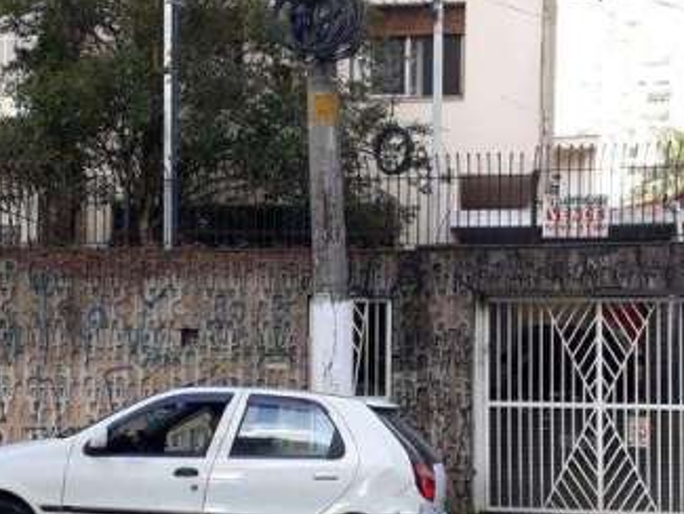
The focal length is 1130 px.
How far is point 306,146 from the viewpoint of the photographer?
11865mm

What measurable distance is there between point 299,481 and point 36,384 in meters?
5.03

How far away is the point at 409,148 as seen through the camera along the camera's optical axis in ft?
41.0

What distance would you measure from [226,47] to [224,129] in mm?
953

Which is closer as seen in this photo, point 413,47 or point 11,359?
point 11,359

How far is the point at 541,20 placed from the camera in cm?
1694

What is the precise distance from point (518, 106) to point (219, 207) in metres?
6.24

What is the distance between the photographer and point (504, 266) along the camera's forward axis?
1103 cm

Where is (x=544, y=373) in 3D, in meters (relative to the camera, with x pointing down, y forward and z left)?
(1.15, 11.03, -1.99)

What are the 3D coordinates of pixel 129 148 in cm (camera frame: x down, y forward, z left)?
(-116, 1229, 229)

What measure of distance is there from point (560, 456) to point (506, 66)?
7.54 metres

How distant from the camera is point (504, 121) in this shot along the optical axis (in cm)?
1674

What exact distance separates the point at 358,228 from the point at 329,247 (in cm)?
262

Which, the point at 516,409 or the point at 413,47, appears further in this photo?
the point at 413,47

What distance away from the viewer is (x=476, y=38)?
16818mm

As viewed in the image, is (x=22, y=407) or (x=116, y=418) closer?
(x=116, y=418)

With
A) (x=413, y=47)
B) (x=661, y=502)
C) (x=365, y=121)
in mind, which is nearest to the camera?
(x=661, y=502)

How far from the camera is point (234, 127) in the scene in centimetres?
1218

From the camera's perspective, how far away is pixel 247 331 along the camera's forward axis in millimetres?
11341

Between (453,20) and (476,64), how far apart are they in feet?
2.53

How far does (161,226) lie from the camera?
12639 millimetres

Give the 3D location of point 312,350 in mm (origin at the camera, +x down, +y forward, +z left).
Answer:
(807, 9681, 253)

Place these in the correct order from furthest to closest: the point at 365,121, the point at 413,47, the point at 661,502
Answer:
the point at 413,47 > the point at 365,121 > the point at 661,502
